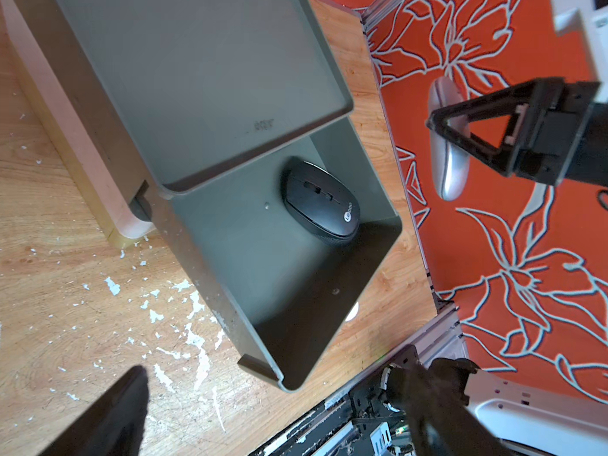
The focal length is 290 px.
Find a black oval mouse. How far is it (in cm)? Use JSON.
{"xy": [321, 203], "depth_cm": 28.3}
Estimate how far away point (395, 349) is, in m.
0.570
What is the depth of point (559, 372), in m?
0.590
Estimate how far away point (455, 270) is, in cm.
72.0
